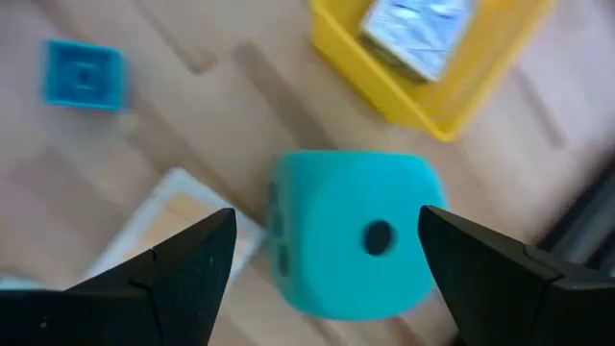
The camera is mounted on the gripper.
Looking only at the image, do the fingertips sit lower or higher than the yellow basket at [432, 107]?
lower
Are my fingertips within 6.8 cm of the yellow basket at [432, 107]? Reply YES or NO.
NO
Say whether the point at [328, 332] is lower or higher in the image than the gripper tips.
lower
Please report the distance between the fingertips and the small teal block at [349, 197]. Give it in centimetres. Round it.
3
